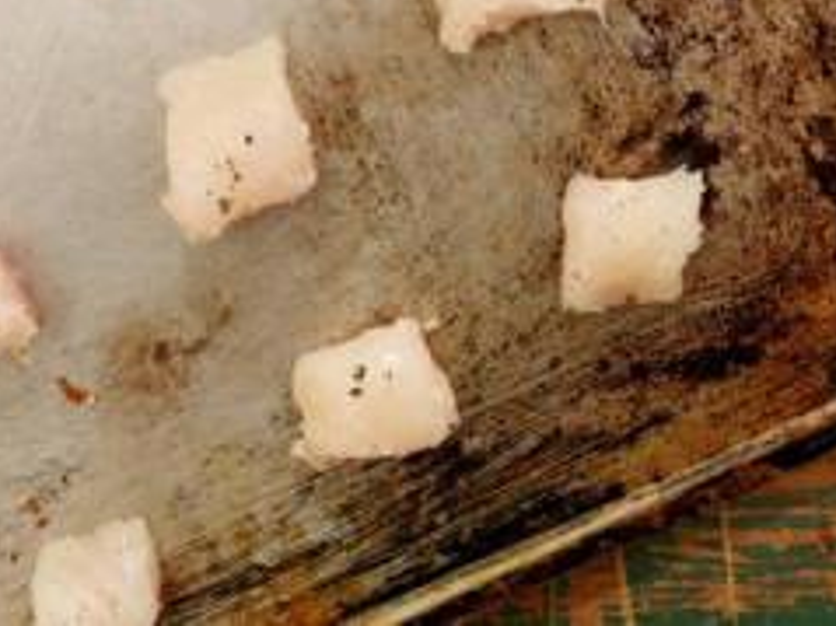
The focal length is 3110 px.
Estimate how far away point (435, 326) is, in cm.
61.0
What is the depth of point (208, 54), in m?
0.610
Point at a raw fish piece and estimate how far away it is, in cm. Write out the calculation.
Location: (232, 141)
Opposite edges: (211, 239), (253, 47)
Apparent span = sqrt((253 - 211)**2 + (239 - 47)**2) = 197 px
True span ~ 3.8 cm
Depth = focal length * true span / apparent span = 3110 * 3.8 / 197 = 60.0 cm
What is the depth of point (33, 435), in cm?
61.6
